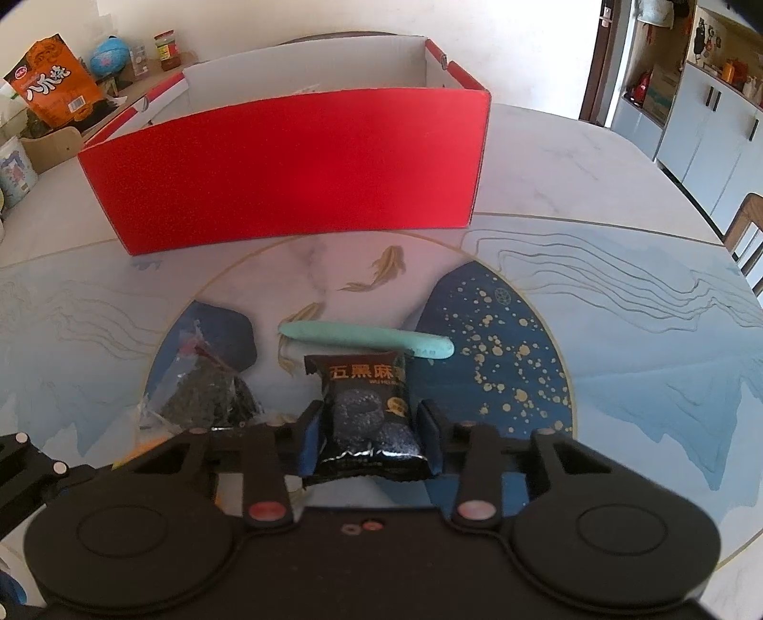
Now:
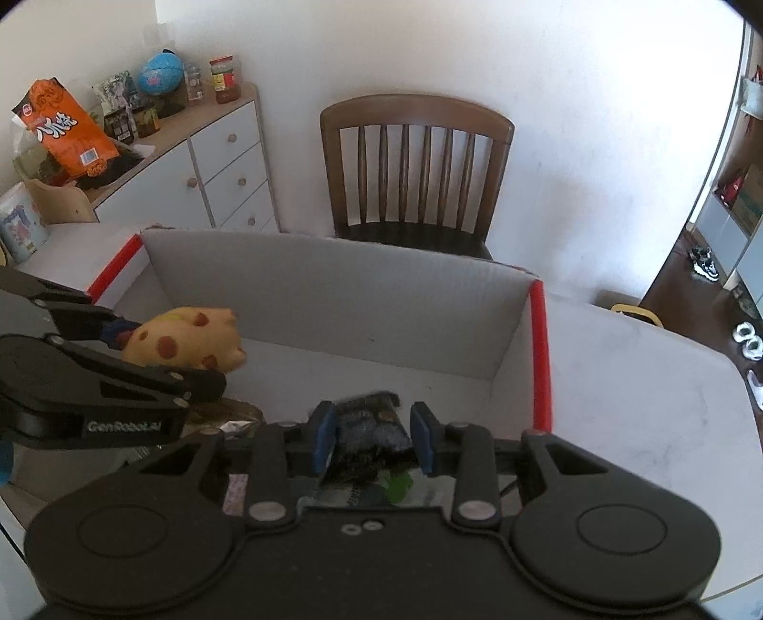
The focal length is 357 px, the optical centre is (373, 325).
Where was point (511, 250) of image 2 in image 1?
hidden
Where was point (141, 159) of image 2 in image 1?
[117, 106]
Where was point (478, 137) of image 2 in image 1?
hidden
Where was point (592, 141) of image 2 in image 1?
[484, 44]
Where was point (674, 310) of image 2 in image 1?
hidden
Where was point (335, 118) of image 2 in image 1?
hidden
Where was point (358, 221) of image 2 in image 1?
hidden
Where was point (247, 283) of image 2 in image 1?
[260, 80]
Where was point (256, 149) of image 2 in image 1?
hidden
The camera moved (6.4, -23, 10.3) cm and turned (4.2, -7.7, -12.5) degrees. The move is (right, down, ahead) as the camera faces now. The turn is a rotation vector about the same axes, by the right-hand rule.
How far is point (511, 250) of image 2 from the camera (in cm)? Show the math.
Match in image 1: hidden, so can't triangulate
Depth ≈ 99.3 cm
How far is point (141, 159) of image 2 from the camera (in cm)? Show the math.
Match in image 1: (117, 106)
Lens distortion: too large to triangulate
Depth ≈ 51.6 cm
